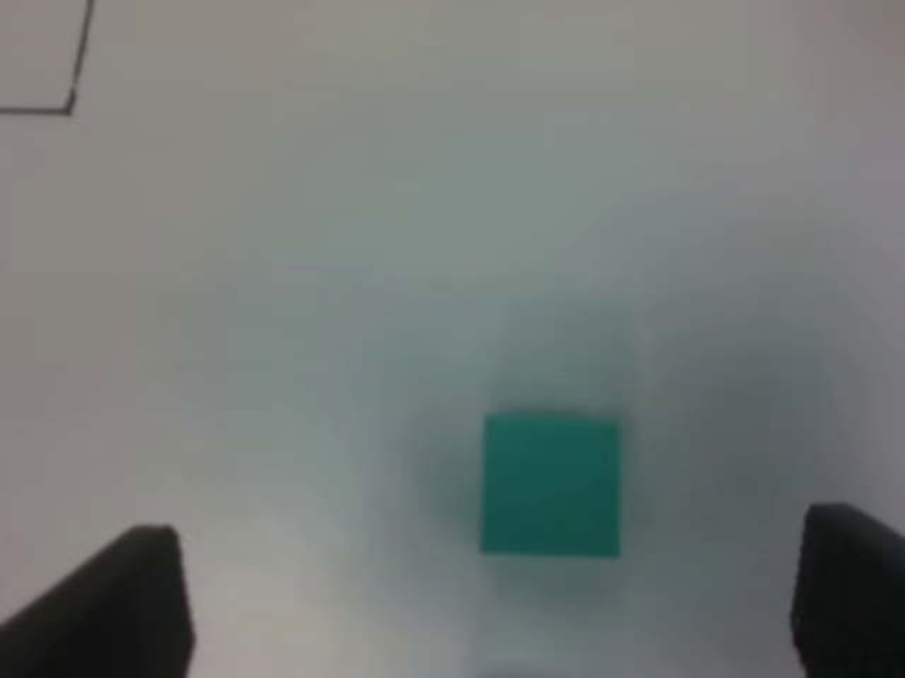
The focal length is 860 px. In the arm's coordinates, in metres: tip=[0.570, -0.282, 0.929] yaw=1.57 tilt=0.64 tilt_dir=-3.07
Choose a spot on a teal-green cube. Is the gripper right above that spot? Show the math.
Teal-green cube: at (552, 465)
Going straight down, the gripper lands at: (471, 554)
Gap right in the image ≈ 0.023 m
Gap up in the image ≈ 0.025 m
Image right, in the arm's axes = (cos(yaw), sin(yaw)) = (cos(1.57), sin(1.57)) = (0.001, 1.000)
Image up, in the arm's axes = (-sin(yaw), cos(yaw)) = (-1.000, 0.001)
Move = gap right × image right + gap up × image up = 0.023 × (0.001, 1.000) + 0.025 × (-1.000, 0.001) = (-0.025, 0.023) m
Target = tip + move = (0.570, -0.282) + (-0.025, 0.023) = (0.545, -0.259) m
Distance to move = √((-0.025)² + 0.023²) = 0.034 m
Lined up (within 0.02 m)? 0.034 ≥ 0.02, so no
